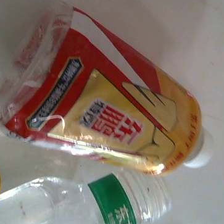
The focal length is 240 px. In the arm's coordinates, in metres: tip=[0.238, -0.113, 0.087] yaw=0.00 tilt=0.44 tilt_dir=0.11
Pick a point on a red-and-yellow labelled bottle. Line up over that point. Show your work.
Red-and-yellow labelled bottle: at (101, 112)
Where the gripper would land: (104, 151)
Offset right in the image ≈ -0.001 m
Offset up in the image ≈ 0.020 m
Image right, in the arm's axes = (cos(yaw), sin(yaw)) = (cos(0.00), sin(0.00)) = (1.000, 0.000)
Image up, in the arm's axes = (-sin(yaw), cos(yaw)) = (0.000, 1.000)
Move = offset right × image right + offset up × image up = -0.001 × (1.000, 0.000) + 0.020 × (0.000, 1.000) = (-0.001, 0.020) m
Goal = tip + move = (0.238, -0.113) + (-0.001, 0.020) = (0.237, -0.093) m
Length of the move = √((-0.001)² + 0.020²) = 0.02002 m
Lined up before the move (within 0.02 m)? 0.02002 ≥ 0.02, so no
